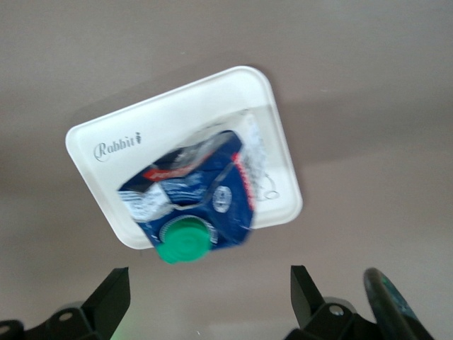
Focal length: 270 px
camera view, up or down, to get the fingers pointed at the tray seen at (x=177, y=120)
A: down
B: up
B

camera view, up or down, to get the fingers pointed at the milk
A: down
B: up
B

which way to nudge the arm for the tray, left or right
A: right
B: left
B

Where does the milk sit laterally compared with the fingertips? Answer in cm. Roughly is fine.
1 centimeter to the left

